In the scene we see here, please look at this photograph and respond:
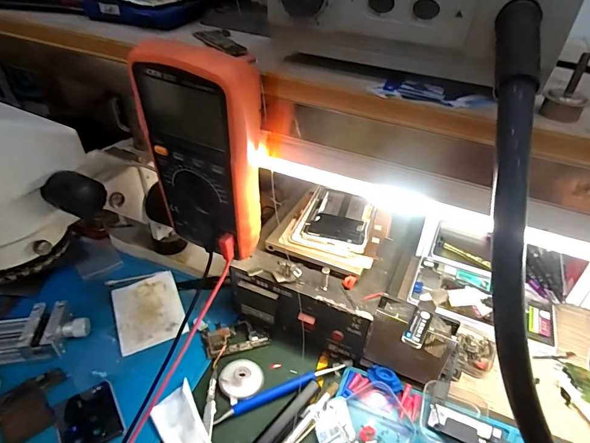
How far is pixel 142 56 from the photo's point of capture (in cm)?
25.7

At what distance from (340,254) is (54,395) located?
31.5cm

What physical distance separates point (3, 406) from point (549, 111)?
0.517 m

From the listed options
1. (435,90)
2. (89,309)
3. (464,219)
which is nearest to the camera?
(435,90)

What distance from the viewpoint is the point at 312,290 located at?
15.60 inches

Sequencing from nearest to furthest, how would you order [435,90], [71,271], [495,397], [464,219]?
[435,90]
[495,397]
[71,271]
[464,219]

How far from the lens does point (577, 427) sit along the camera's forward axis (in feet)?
1.244

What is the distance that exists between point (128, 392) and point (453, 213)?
50.8cm

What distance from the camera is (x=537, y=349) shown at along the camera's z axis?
446mm

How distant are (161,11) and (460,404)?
1.501 feet

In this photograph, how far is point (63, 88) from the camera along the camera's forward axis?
87.3cm

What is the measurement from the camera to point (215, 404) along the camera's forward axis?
38.2 cm

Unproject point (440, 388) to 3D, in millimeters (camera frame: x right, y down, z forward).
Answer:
(148, 169, 380)

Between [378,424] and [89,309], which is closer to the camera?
[378,424]

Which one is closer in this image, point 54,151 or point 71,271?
point 54,151

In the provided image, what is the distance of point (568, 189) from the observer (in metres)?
0.231

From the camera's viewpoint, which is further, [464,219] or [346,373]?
[464,219]

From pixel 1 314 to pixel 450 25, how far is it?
0.538 metres

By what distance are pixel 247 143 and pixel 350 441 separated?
11.26 inches

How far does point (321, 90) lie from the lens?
270 millimetres

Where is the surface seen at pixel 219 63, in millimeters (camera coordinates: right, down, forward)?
(-47, -99, 244)

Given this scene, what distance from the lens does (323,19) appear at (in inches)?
10.16

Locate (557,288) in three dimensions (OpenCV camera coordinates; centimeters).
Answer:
(35.0, 9.0, 49.3)
